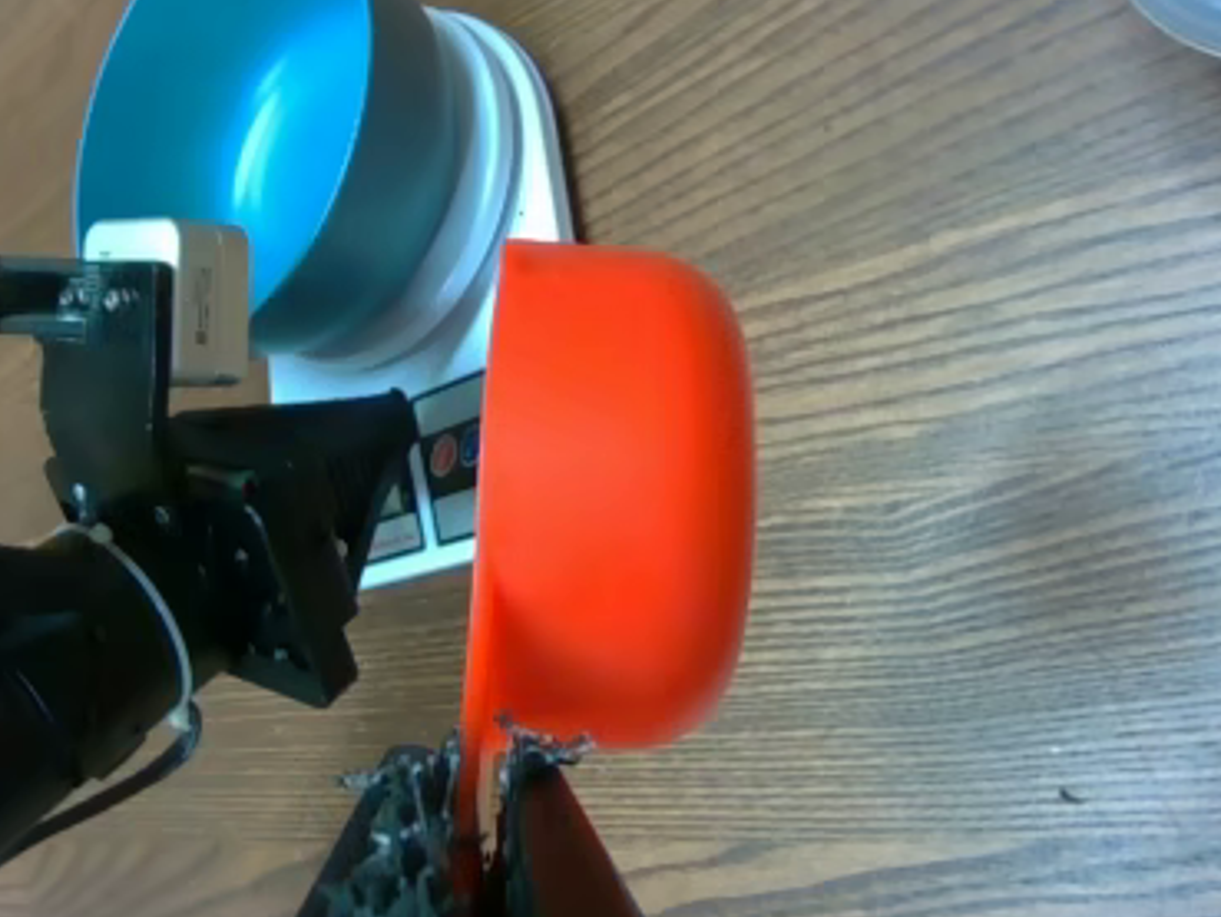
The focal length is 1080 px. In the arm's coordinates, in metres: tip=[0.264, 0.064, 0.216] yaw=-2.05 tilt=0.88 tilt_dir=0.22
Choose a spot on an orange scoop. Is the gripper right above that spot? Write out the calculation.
Orange scoop: at (603, 498)
Where the gripper would land: (1051, 697)
Gap right in the image ~ 0.009 m (measured parallel to the ground, though from here the point appears left of the landing spot)
Gap up in the image ~ 0.027 m
Image right, in the arm's axes = (cos(yaw), sin(yaw)) = (cos(-2.05), sin(-2.05)) = (-0.461, -0.887)
Image up, in the arm's axes = (-sin(yaw), cos(yaw)) = (0.887, -0.461)
Move = gap right * image right + gap up * image up = 0.009 * (-0.461, -0.887) + 0.027 * (0.887, -0.461) = (0.020, -0.020) m
Target = tip + move = (0.264, 0.064) + (0.020, -0.020) = (0.284, 0.044) m
Length of the move = sqrt(0.020**2 + (-0.020)**2) = 0.028 m
Lined up (within 0.02 m)? 0.028 >= 0.02, so no
